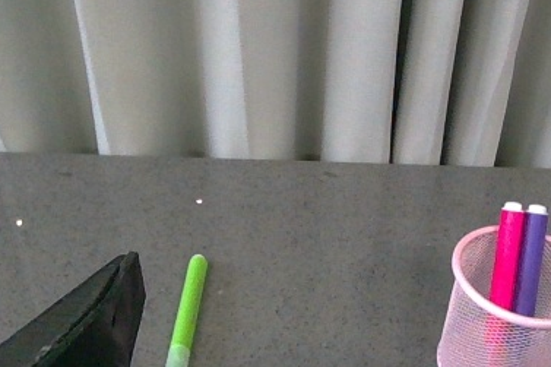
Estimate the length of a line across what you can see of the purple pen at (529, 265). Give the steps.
Actual span: about 6.9 cm
Edge pixels: (523, 315), (538, 205)
Span in the image = sqrt((538 - 523)^2 + (315 - 205)^2) = 111 px
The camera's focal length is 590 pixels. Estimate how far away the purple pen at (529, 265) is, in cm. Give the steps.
Distance from the camera = focal length * actual span / span in the image = 590 * 6.9 / 111 = 36.7 cm
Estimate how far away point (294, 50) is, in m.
0.614
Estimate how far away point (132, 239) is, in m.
0.536
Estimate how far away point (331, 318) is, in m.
0.464
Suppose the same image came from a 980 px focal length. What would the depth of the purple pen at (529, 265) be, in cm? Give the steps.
Distance from the camera = focal length * actual span / span in the image = 980 * 6.9 / 111 = 60.9 cm
